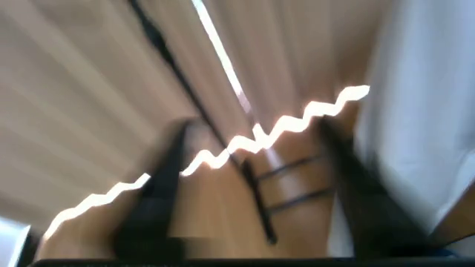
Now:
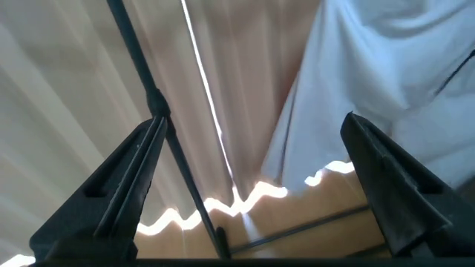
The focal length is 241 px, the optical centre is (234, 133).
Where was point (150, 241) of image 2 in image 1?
[186, 181]
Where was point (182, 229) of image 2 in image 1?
[212, 168]
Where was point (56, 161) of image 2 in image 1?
[92, 117]
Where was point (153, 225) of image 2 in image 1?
[187, 167]
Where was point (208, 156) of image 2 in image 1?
[221, 95]
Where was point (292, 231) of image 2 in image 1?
[314, 157]
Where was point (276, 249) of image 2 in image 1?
[299, 174]
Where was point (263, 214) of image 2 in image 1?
[286, 145]
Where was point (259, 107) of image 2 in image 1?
[260, 37]
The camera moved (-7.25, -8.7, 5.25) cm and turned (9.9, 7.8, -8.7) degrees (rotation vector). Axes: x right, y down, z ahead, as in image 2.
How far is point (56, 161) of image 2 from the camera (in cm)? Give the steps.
In image 1: (92, 117)
Lens distortion: small
Without the rotation = (92, 117) rotated by (-9.9, -7.8, 8.7) degrees = (46, 133)
Shift in y = 133 - 161 = -28 px
Pixels from centre = 133 - 133 = 0 px
Depth = (focal length * move down - pixels from centre * move ahead) / shift = (241 * (-8.7) - 0 * 5.25) / (-28) = (-2096.7 - 0) / (-28) = -2096.7 / (-28) = 74.9 cm
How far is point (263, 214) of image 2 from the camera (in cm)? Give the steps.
In image 1: (286, 145)
Lens distortion: small
Without the rotation = (286, 145) rotated by (-9.9, -7.8, 8.7) degrees = (248, 192)
Shift in y = 192 - 214 = -22 px
Pixels from centre = 192 - 133 = 59 px
Depth = (focal length * move down - pixels from centre * move ahead) / shift = (241 * (-8.7) - 59 * 5.25) / (-22) = (-2096.7 - 309.75) / (-22) = -2406.45 / (-22) = 109.4 cm
